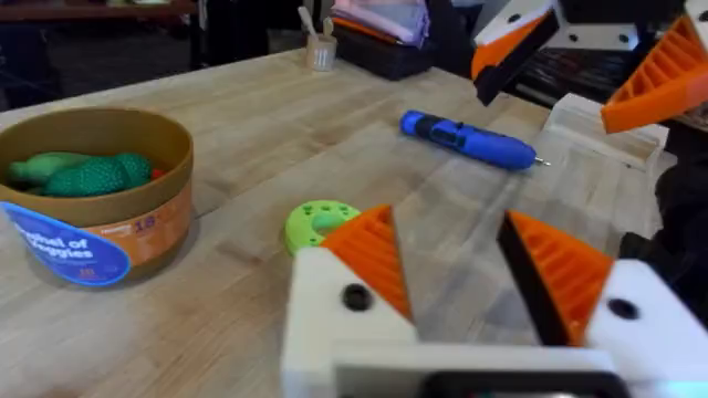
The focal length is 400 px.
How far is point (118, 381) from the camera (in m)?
0.273
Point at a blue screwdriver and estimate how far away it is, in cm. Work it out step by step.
Pixel: (470, 139)
Opposite edges: (401, 117), (536, 162)
Apparent size = sqrt((536 - 401)**2 + (162 - 117)**2) = 142 px
True size ~ 21.2 cm
Distance from the camera = focal length * true size / apparent size = 400 * 21.2 / 142 = 59.7 cm
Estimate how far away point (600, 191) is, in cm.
61.0
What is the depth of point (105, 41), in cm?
280.1
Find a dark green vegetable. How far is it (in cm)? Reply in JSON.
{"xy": [102, 175], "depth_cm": 28.4}
